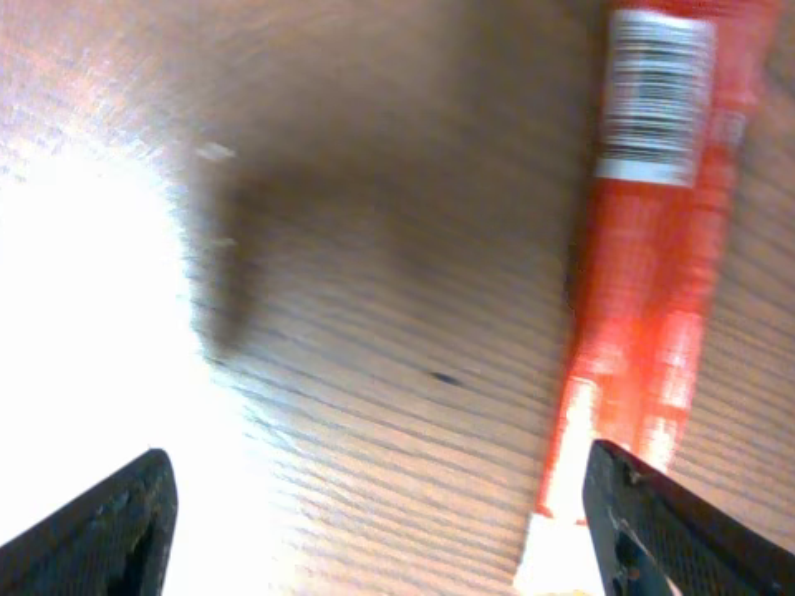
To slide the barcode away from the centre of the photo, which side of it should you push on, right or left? Left.
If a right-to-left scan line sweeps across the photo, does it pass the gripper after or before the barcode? After.
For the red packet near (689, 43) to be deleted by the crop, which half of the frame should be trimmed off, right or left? Right.
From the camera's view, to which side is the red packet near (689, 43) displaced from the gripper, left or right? Right.
